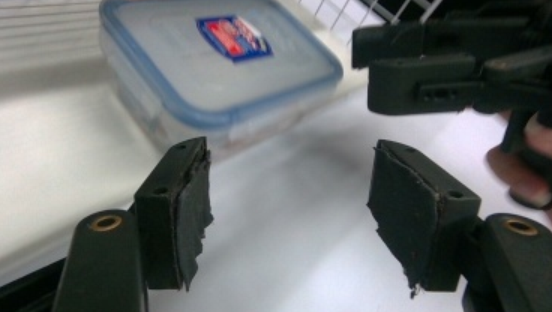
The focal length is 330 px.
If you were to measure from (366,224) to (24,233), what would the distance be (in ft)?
0.63

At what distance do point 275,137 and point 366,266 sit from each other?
106 millimetres

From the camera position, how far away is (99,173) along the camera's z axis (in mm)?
155

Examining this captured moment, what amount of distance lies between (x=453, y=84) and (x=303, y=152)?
122 mm

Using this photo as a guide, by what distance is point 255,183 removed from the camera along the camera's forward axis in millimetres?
208

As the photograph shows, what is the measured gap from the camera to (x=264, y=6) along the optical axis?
0.701 ft

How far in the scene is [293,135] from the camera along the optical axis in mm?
250

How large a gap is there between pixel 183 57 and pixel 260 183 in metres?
0.09

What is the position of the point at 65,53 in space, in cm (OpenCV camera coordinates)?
(-12.7, -6.2, 18.8)

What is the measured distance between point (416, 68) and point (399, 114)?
21 mm

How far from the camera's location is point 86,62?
19.0cm

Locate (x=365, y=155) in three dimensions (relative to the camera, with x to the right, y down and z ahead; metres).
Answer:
(0.073, -0.001, 0.273)

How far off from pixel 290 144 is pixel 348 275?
0.321 feet

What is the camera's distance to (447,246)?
0.210 ft

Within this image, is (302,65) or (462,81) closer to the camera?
(462,81)

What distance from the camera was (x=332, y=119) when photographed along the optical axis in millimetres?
283

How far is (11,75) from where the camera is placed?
0.16 meters

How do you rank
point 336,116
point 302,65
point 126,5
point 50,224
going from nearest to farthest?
1. point 50,224
2. point 126,5
3. point 302,65
4. point 336,116

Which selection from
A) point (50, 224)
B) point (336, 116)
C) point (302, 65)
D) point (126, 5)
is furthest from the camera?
point (336, 116)

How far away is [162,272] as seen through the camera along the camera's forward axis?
2.76 inches

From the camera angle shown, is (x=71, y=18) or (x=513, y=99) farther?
(x=71, y=18)

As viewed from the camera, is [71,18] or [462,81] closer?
[462,81]

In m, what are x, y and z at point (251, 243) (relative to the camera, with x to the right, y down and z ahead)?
(-0.014, 0.049, 0.182)
